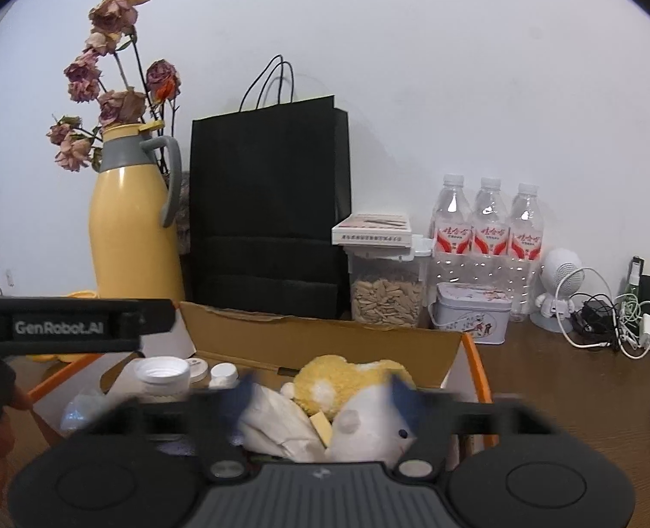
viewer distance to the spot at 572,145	41 cm
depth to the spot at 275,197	46 cm
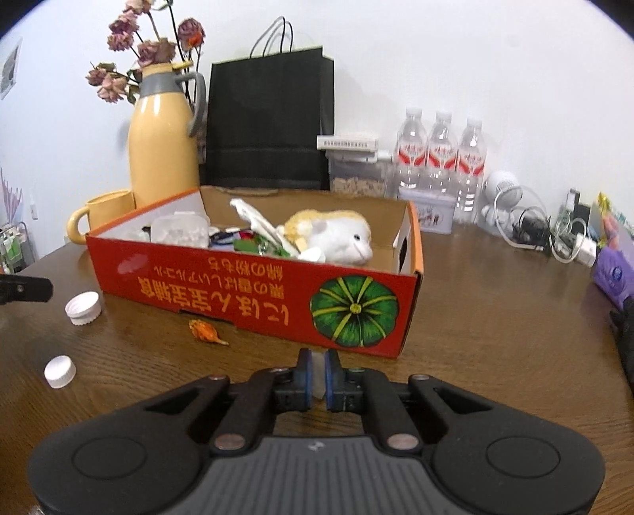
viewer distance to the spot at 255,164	54 cm
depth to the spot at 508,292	31 cm
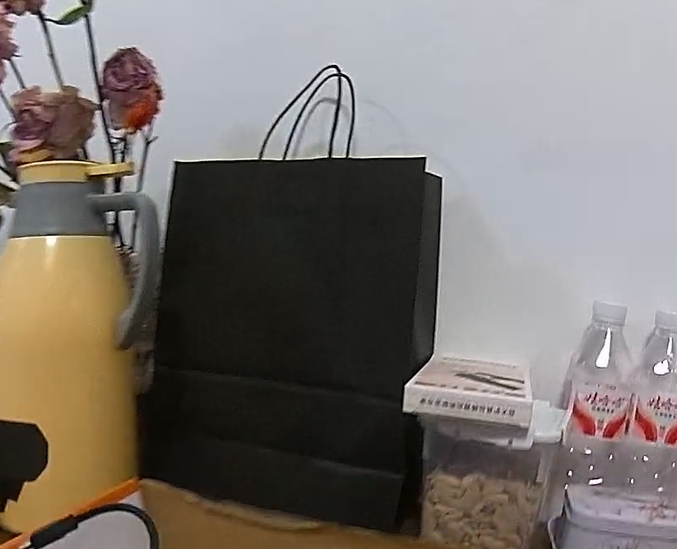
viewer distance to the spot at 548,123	58 cm
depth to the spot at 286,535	37 cm
